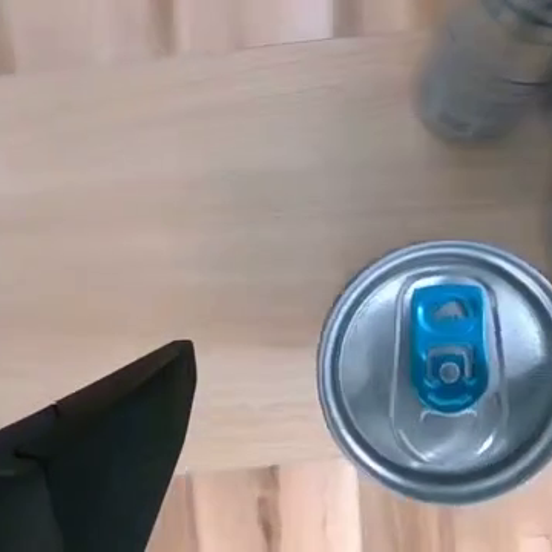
What would you say the width of the blue pull-tab near (450, 362) is, in inches? Return JSON.
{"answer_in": 0.5}
Measure the blue pull-tab near (450, 362) for me, longest side. [inches] Return JSON.
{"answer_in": 1.0}
What's the distance to the blue pull-tab near (450, 362) from the camera position, in inches? Return JSON.
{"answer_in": 3.7}
